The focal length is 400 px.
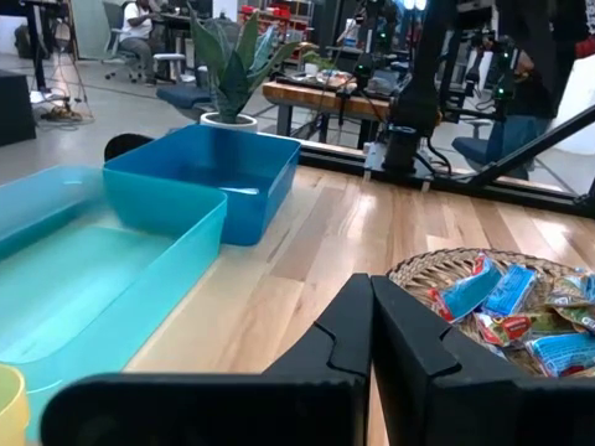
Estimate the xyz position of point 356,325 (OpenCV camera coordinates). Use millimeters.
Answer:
(11, 19, 72)

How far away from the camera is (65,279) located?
1.241ft

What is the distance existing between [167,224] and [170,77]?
4.298 meters

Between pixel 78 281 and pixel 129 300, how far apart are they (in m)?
0.126

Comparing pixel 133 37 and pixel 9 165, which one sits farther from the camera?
pixel 133 37

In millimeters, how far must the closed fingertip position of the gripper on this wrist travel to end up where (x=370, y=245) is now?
401

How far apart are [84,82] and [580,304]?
16.422 feet

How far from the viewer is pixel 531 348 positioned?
1.012ft

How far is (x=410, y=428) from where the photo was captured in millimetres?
66

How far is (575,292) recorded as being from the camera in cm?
37.8

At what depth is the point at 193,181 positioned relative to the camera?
645 millimetres

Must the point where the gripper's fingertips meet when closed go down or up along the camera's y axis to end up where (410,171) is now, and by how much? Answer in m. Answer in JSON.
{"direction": "up", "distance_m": 0.117}

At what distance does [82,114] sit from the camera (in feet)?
11.290

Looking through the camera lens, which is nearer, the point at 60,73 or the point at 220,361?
the point at 220,361

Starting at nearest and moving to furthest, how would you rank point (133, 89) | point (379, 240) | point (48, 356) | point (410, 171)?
point (48, 356), point (379, 240), point (410, 171), point (133, 89)

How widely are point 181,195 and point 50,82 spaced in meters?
4.035

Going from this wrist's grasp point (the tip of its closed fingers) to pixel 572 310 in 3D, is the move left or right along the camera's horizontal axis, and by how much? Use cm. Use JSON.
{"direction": "right", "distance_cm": 23.0}

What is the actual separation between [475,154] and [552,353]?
8.070ft

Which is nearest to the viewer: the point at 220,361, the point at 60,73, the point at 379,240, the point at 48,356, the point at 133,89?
the point at 48,356

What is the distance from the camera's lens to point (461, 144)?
2633mm

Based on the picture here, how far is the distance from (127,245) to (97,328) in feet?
0.655

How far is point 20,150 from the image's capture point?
273.5 cm

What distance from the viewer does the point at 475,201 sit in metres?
0.704

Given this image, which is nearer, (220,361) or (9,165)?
(220,361)

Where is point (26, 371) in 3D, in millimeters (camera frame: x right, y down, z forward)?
(-141, 78, 223)

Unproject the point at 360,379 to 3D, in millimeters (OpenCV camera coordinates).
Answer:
(9, 21, 54)

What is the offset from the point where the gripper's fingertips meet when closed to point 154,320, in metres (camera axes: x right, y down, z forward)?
(-0.133, 0.056, 0.219)
